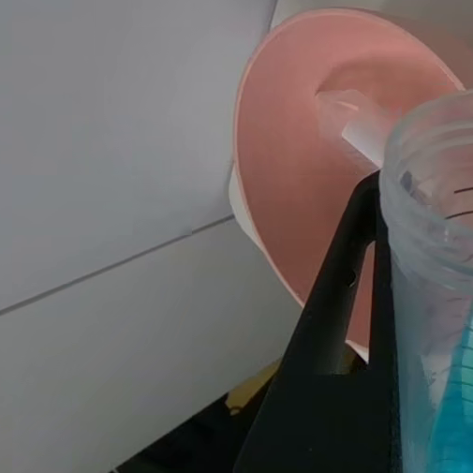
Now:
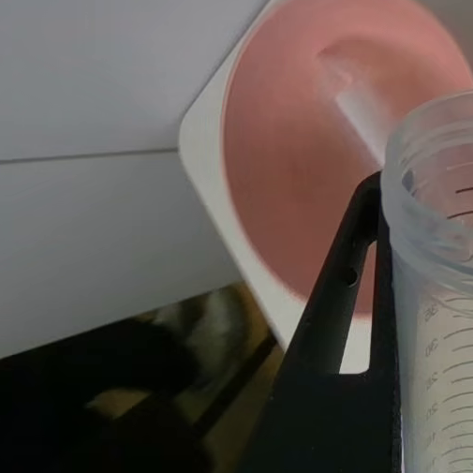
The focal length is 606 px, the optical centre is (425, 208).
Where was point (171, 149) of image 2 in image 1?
[229, 217]
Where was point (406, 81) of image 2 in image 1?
[413, 91]
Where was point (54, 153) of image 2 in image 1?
[118, 252]
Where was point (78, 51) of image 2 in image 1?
[99, 156]
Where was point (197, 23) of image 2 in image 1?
[204, 92]
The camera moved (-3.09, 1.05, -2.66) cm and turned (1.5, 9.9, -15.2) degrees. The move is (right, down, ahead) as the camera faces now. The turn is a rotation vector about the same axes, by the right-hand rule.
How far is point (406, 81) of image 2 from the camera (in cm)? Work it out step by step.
Same point in image 1: (413, 91)
Lens distortion: small
Corrected for the turn = (413, 91) rotated by (-1.5, -9.9, 15.2) degrees = (338, 93)
Disparity in x = 338 − 406 = -68 px
Pixels from centre = 338 − 425 = -87 px
Depth = (focal length × move right − pixels from centre × move ahead) ÷ disparity = (606 × (-3.09) − (-87) × (-2.66)) ÷ (-68) = (-1872.54 − 231.42) ÷ (-68) = -2103.96 ÷ (-68) = 30.9 cm
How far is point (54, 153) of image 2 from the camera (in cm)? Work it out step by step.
Same point in image 1: (118, 252)
Lens distortion: small
Corrected for the turn = (118, 252) rotated by (-1.5, -9.9, 15.2) degrees = (-30, 167)
Disparity in x = -30 − 54 = -84 px
Pixels from centre = -30 − 425 = -455 px
Depth = (focal length × move right − pixels from centre × move ahead) ÷ disparity = (606 × (-3.09) − (-455) × (-2.66)) ÷ (-84) = (-1872.54 − 1210.3) ÷ (-84) = -3082.84 ÷ (-84) = 36.7 cm
